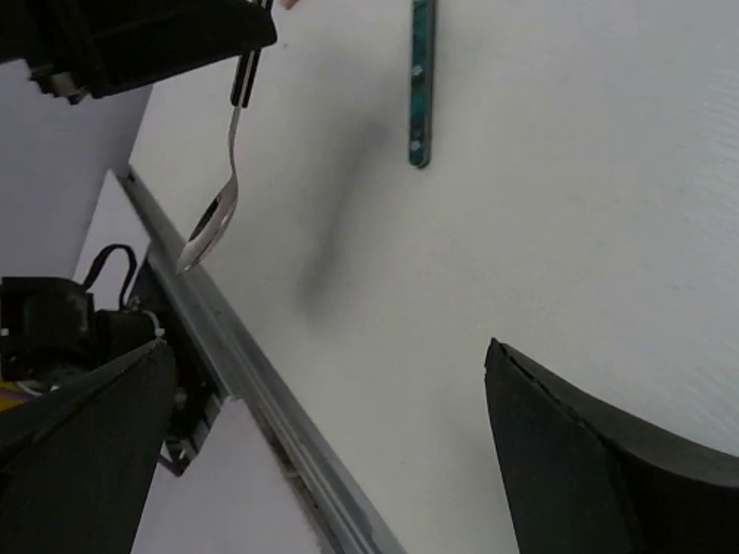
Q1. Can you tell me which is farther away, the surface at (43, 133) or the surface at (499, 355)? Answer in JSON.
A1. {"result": "surface at (43, 133)"}

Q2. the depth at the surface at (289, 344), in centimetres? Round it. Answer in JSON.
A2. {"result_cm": 42}

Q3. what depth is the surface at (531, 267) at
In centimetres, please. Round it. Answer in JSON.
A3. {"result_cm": 29}

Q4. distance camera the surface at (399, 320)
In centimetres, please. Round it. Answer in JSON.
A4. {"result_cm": 34}

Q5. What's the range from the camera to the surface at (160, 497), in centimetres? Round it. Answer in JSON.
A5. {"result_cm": 53}

